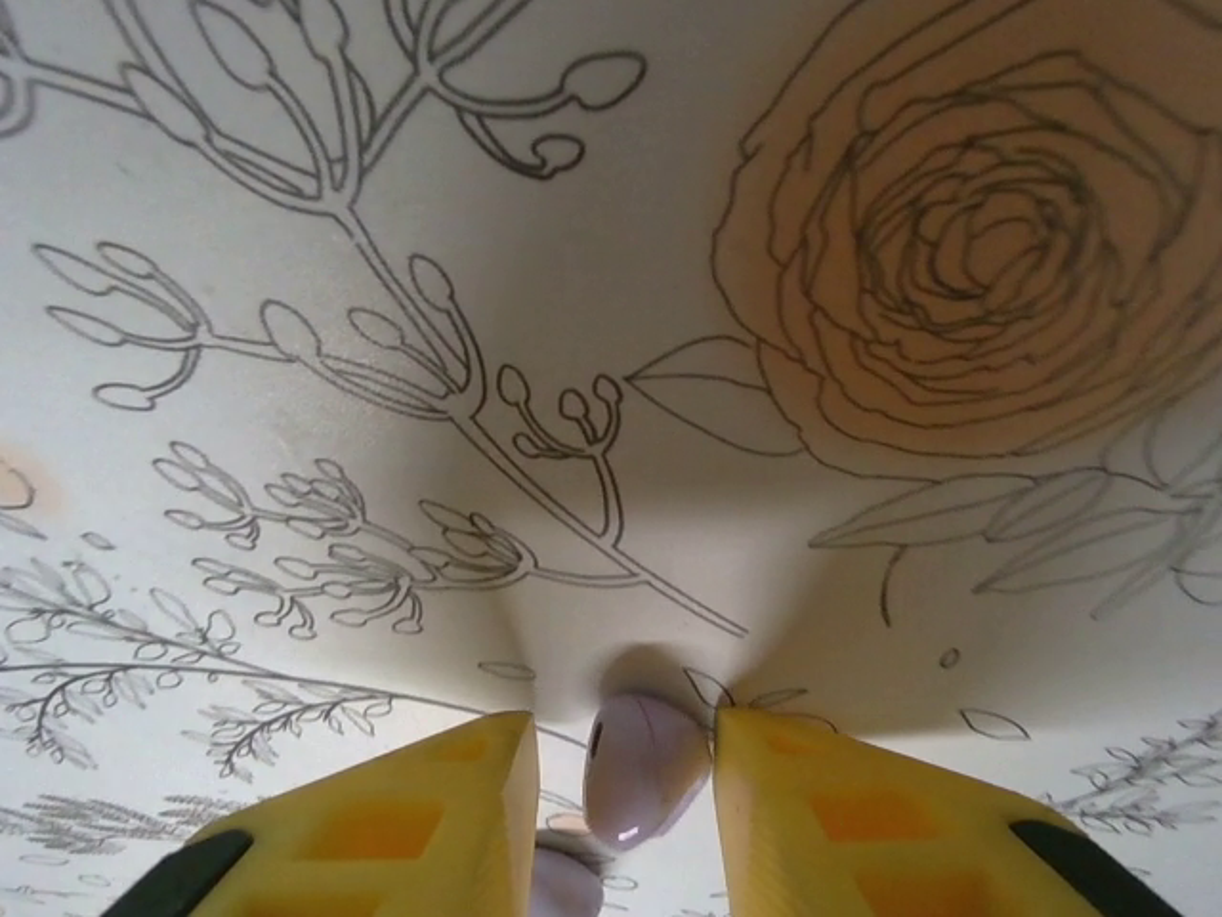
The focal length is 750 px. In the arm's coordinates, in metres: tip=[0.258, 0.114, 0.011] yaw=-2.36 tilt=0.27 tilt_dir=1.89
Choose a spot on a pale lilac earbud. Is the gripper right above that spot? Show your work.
Pale lilac earbud: pixel (646, 763)
Spot straight below the gripper: (626, 742)
Gap right in the picture ≈ 0.003 m
Gap up in the picture ≈ 0.004 m
Picture right, in the arm's axes = (cos(yaw), sin(yaw)) = (cos(-2.36), sin(-2.36)) = (-0.710, -0.704)
Picture up, in the arm's axes = (-sin(yaw), cos(yaw)) = (0.704, -0.710)
Move = gap right × picture right + gap up × picture up = 0.003 × (-0.710, -0.704) + 0.004 × (0.704, -0.710) = (0.001, -0.005) m
New position = tip + move = (0.258, 0.114) + (0.001, -0.005) = (0.259, 0.109) m
Distance to move = √(0.001² + (-0.005)²) = 0.005 m
Lined up (within 0.02 m)? 0.005 < 0.02, so yes
